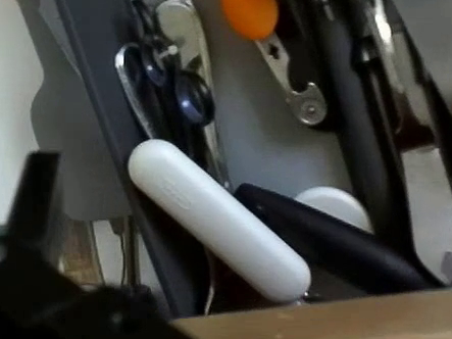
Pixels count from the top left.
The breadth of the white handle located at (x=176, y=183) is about three centimetres.
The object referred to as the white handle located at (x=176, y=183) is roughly eleven centimetres long.
